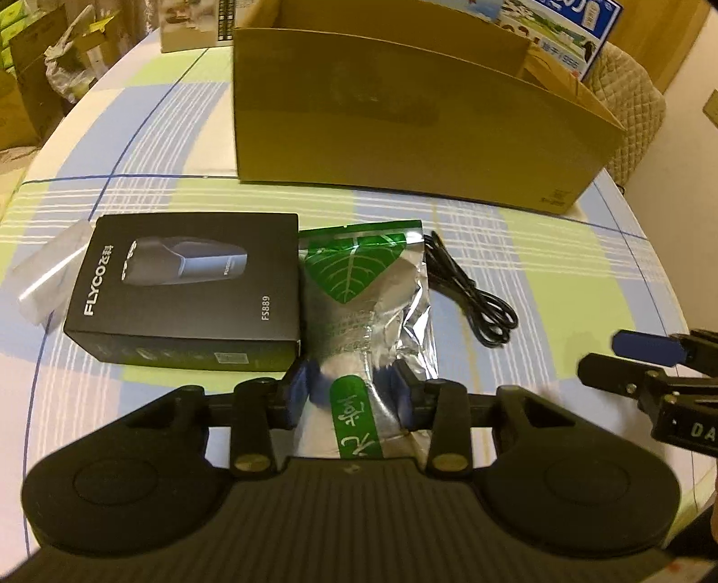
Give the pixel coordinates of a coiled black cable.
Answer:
(474, 300)

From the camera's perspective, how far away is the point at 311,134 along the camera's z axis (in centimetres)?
21.8

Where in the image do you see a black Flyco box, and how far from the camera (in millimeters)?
(189, 287), 143 millimeters

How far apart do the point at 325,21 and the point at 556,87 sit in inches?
10.96

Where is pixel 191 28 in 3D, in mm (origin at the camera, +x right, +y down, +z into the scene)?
(-240, -380, 330)

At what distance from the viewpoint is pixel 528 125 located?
215 millimetres

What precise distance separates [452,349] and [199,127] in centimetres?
30.0

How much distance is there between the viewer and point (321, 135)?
0.719ft

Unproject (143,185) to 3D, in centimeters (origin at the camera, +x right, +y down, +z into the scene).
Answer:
(-17.9, -8.8, 23.0)

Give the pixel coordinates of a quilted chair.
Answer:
(632, 101)

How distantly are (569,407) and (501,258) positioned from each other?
0.137 meters

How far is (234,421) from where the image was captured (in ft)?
0.246

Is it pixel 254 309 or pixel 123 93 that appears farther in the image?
pixel 123 93

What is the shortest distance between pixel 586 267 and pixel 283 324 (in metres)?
0.314

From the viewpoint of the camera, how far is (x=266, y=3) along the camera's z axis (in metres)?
0.202

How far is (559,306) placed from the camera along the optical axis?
259 mm

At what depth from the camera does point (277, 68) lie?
16.8 centimetres

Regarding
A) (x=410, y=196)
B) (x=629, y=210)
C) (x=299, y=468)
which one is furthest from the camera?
(x=629, y=210)

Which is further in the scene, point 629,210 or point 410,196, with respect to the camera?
point 629,210

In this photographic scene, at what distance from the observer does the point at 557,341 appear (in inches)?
9.43
